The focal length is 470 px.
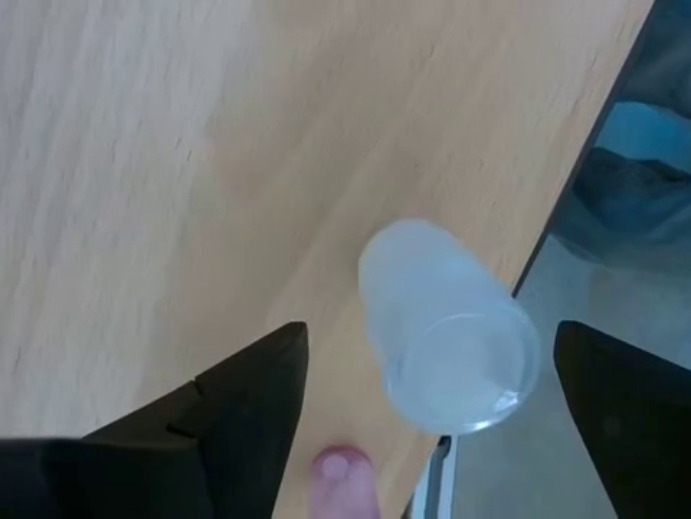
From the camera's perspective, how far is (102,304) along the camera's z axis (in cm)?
14.5

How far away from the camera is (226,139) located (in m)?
0.132

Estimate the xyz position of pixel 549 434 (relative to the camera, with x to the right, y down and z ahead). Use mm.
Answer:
(550, 473, 1204)

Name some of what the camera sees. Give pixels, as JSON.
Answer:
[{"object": "clear whitish bottle", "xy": [446, 346]}]

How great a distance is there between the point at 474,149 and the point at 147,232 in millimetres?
98

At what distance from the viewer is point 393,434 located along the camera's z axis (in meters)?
0.165

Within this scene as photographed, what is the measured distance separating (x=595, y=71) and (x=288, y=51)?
0.087 metres

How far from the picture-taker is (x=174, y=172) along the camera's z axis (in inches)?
5.27

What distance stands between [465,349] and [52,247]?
0.119 meters

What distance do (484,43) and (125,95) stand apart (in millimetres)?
97

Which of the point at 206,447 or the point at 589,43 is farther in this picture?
the point at 589,43

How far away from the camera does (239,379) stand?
7.6 centimetres

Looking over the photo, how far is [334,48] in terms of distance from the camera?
0.411 ft

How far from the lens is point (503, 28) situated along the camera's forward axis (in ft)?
0.409

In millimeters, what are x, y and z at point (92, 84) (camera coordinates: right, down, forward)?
(-65, -45, 126)

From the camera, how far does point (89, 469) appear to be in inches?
1.71

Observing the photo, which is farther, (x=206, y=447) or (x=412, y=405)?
(x=412, y=405)
